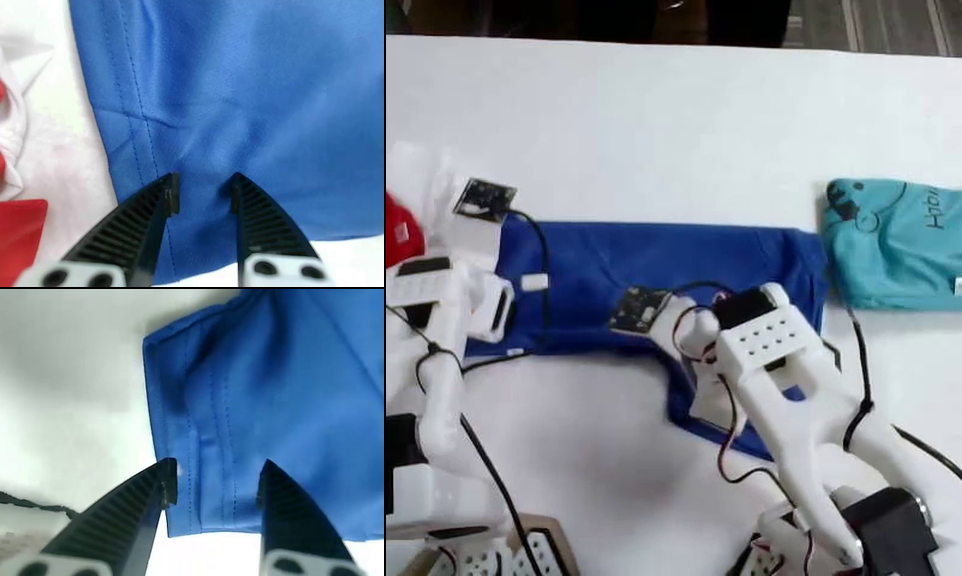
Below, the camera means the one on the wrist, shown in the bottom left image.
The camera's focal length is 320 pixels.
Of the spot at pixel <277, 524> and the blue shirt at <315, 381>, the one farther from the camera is the blue shirt at <315, 381>.
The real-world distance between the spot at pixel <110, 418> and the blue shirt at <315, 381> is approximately 3.6in.
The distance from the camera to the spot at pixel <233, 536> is 7.1in.
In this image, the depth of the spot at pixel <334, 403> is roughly 5.2in.
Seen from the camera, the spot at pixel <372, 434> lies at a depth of 5.4in.
